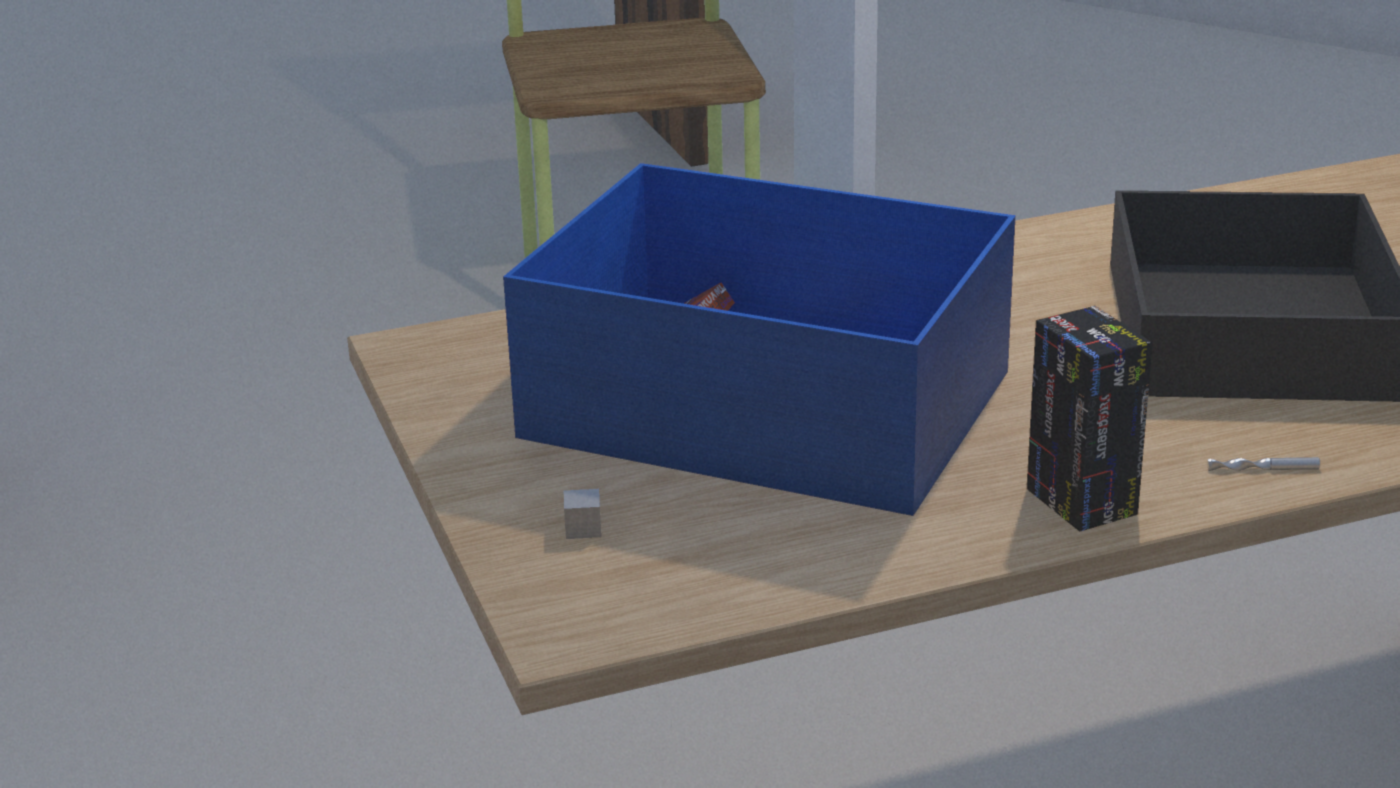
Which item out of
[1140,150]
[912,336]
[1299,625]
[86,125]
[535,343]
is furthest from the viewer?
[86,125]

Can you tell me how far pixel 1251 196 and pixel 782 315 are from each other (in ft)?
1.758

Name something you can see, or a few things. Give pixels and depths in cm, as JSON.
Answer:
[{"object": "cube", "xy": [582, 513], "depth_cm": 183.7}, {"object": "box", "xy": [1088, 417], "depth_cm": 178.4}]

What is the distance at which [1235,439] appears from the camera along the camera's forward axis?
197.6 cm

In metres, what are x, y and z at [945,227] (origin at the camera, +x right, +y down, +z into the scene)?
(0.241, -0.163, 2.061)

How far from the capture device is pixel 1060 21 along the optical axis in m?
5.459

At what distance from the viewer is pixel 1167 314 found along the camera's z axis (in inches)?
79.35

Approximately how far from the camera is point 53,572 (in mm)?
3210

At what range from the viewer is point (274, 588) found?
124.21 inches

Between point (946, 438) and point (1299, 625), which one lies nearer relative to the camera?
point (946, 438)

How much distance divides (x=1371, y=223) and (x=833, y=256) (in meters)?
0.575

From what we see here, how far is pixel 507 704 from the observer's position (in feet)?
9.453

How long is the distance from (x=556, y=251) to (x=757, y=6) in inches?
147.34

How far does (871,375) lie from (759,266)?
37.5cm

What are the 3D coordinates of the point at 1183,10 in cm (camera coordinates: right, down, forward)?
(124.8, -99.0, 542.5)

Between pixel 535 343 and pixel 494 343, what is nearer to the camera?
pixel 535 343

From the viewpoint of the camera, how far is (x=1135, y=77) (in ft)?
16.615

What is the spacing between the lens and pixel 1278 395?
80.39 inches
